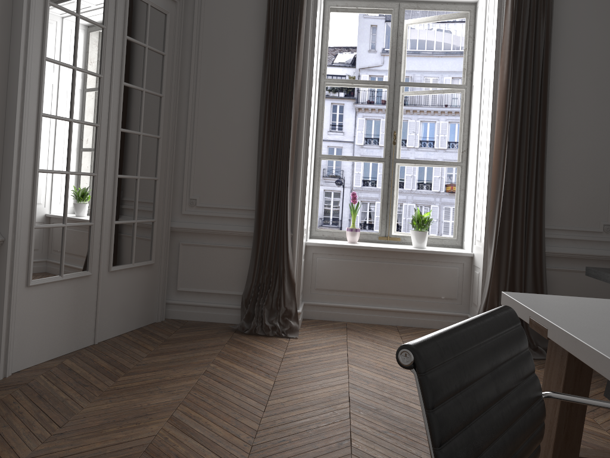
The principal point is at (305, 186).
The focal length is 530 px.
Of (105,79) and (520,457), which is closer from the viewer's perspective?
(520,457)

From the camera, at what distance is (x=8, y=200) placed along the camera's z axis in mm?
2927

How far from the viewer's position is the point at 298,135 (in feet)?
14.4

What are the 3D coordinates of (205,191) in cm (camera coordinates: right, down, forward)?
(-85, 4, 447)

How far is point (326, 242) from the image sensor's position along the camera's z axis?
478cm

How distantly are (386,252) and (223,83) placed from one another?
2.05 m

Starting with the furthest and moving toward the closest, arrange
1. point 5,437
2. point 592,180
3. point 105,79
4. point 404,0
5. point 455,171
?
point 455,171
point 404,0
point 592,180
point 105,79
point 5,437

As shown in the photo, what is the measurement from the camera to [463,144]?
498 centimetres

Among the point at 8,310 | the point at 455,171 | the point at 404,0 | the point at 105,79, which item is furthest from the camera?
the point at 455,171

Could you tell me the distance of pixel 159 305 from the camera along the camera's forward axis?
433cm

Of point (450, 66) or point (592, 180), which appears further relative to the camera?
point (450, 66)

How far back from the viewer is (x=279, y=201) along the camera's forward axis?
431 cm

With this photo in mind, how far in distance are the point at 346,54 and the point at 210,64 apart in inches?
152

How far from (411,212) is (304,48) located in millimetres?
4111

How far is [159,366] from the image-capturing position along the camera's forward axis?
3286mm

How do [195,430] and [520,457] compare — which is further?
[195,430]

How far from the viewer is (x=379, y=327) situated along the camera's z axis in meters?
4.57

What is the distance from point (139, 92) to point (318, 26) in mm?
1718

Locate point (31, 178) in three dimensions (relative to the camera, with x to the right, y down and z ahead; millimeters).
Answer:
(-1598, -44, 3074)

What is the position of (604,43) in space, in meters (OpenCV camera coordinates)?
(2.43, -1.15, 4.26)

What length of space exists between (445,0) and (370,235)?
2331 mm

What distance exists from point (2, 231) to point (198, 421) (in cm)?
151

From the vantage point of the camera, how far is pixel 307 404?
2838mm
